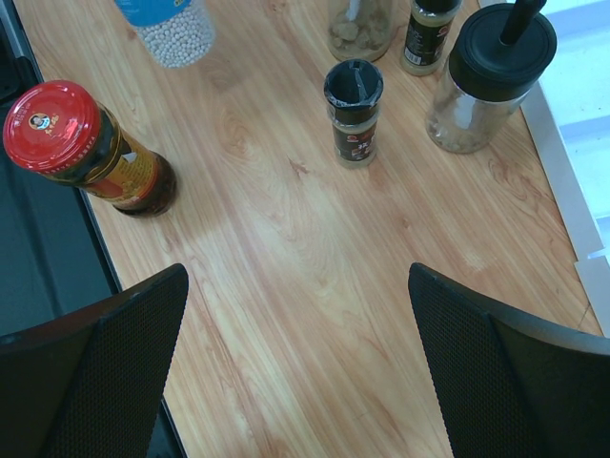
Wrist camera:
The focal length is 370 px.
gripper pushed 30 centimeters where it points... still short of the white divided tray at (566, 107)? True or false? False.
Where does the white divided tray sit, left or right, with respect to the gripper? right
